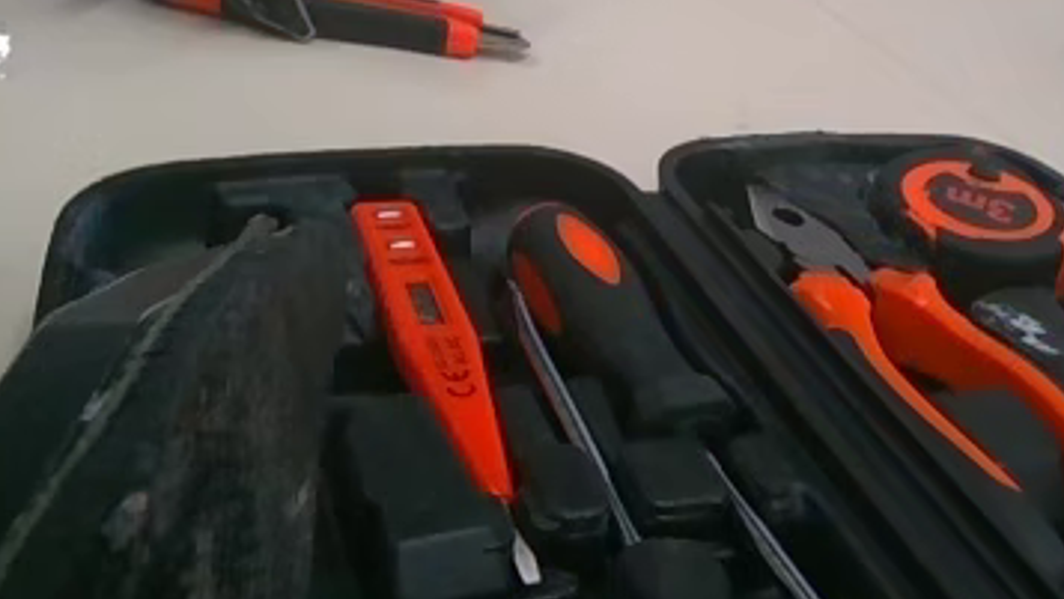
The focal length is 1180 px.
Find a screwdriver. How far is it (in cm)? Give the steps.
Location: (418, 299)
Opposite edges: (401, 367), (475, 335)
Size in the image = √((475 − 401)² + (367 − 335)²) = 81 px
Physical size ≈ 1.7 cm
Distance from the camera = focal length × physical size / size in the image = 1180 × 1.7 / 81 = 24.8 cm
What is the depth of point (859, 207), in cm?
35.2
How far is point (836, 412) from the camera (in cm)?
24.9
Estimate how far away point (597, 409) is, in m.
0.247
